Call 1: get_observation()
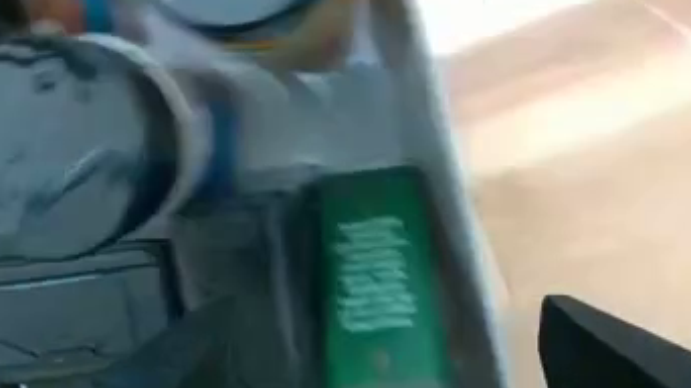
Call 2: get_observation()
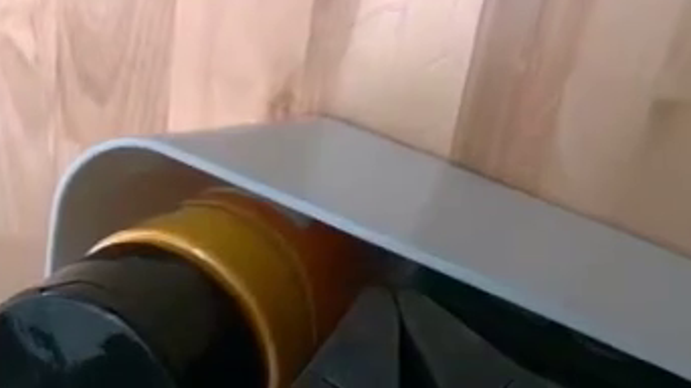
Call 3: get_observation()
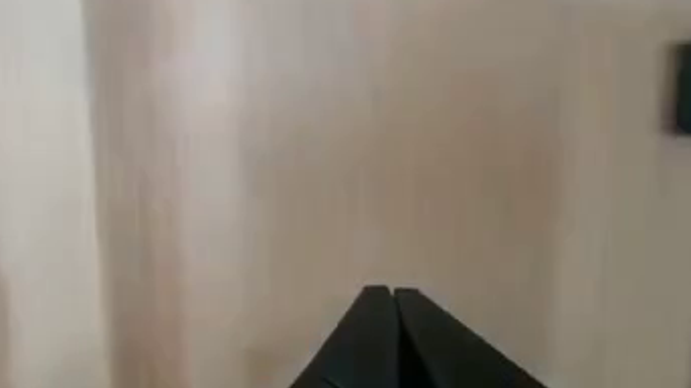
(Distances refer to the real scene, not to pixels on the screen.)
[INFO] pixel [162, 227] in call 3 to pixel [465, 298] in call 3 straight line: 0.096 meters
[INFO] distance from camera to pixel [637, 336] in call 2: 0.104 meters
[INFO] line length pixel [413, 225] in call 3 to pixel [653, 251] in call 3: 0.069 meters
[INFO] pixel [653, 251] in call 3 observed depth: 0.189 meters
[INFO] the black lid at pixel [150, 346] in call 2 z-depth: 0.105 meters
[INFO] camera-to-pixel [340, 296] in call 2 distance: 0.141 meters
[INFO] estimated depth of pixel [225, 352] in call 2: 0.115 meters
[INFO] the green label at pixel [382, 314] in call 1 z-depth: 0.156 meters
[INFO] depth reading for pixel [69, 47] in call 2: 0.223 meters
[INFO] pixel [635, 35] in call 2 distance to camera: 0.163 meters
